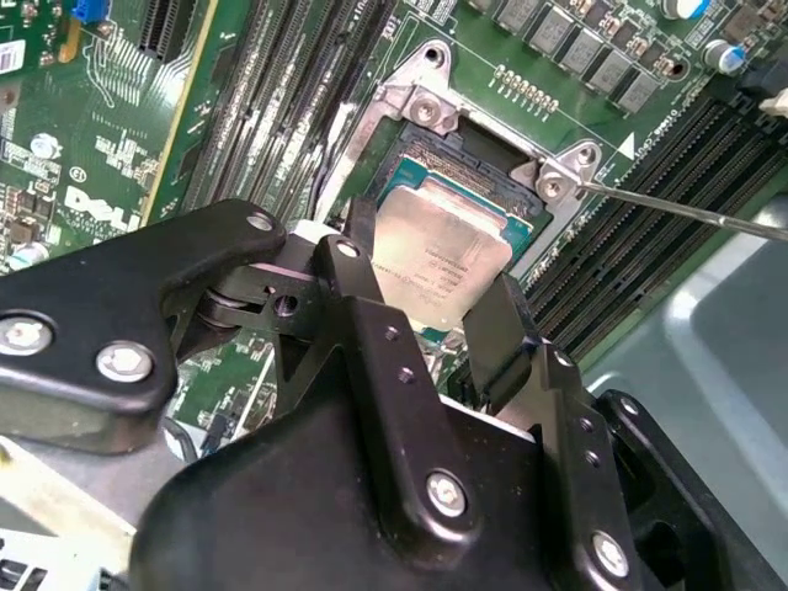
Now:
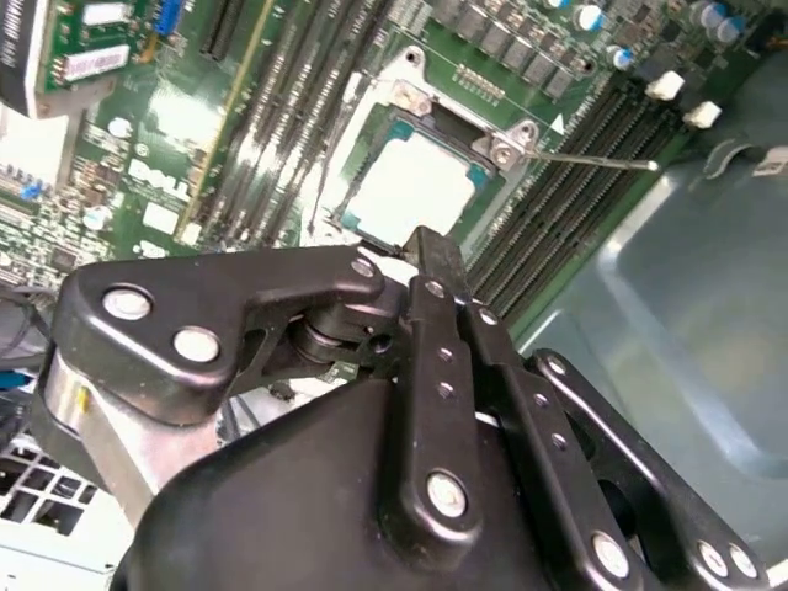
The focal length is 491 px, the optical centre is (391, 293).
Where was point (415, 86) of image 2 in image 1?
[437, 95]
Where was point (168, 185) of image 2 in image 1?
[115, 218]
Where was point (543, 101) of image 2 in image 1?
[611, 116]
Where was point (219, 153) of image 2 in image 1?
[170, 186]
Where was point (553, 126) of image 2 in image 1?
[621, 148]
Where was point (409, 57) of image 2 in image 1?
[430, 54]
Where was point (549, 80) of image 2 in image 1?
[623, 88]
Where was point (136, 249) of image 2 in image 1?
hidden
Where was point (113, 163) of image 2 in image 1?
[43, 190]
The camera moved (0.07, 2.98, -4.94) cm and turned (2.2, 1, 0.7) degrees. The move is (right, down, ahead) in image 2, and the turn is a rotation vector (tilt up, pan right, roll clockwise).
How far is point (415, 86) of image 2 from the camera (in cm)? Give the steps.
In image 1: (437, 95)
Lens distortion: small
Corrected for the turn = (437, 95) rotated by (-2.2, -1, -0.7) degrees = (425, 116)
Parallax in y = 116 - 86 = 30 px
Pixels from centre = 116 - 293 = -177 px
Depth = (focal length * move down - pixels from centre * move ahead) / parallax = (491 * 2.98 - (-177) * (-4.94)) / 30 = (1463.18 - 874.38) / 30 = 588.8 / 30 = 19.6 cm
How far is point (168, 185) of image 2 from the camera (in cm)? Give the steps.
In image 1: (115, 218)
Lens distortion: small
Corrected for the turn = (115, 218) rotated by (-2.2, -1, -0.7) degrees = (104, 240)
Parallax in x = 104 - 168 = -64 px
Pixels from centre = 104 - 391 = -287 px
Depth = (focal length * move right - pixels from centre * move ahead) / parallax = (491 * 0.07 - (-287) * (-4.94)) / (-64) = (34.37 - 1417.78) / (-64) = -1383.41 / (-64) = 21.6 cm
